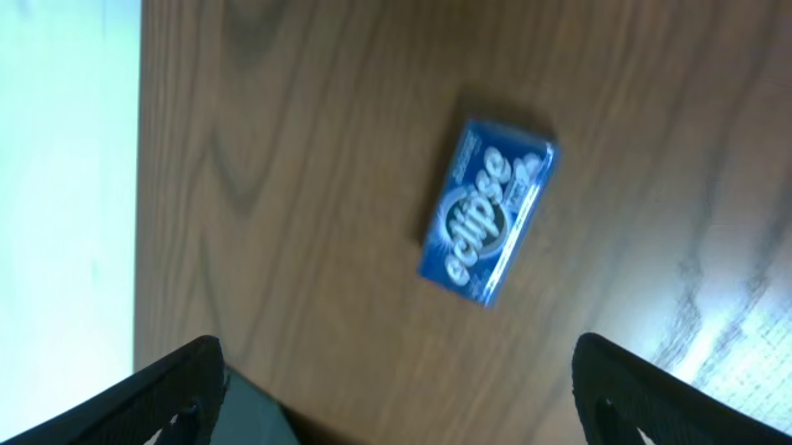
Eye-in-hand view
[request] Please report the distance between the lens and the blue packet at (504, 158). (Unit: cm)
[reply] 16.0cm
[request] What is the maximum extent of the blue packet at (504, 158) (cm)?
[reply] 7.6cm
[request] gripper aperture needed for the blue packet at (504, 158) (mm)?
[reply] 38mm
